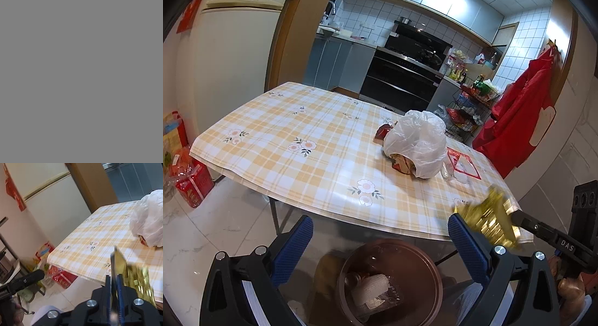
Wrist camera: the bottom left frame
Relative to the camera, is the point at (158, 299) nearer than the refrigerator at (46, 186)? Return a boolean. True
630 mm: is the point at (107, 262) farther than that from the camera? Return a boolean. False
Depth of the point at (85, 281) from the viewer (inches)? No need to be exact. Roughly 44 in.
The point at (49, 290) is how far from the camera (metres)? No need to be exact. It's about 1.32 m away.
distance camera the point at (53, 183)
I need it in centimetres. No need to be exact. It's about 94 cm away.
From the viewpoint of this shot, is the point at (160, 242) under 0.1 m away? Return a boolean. False
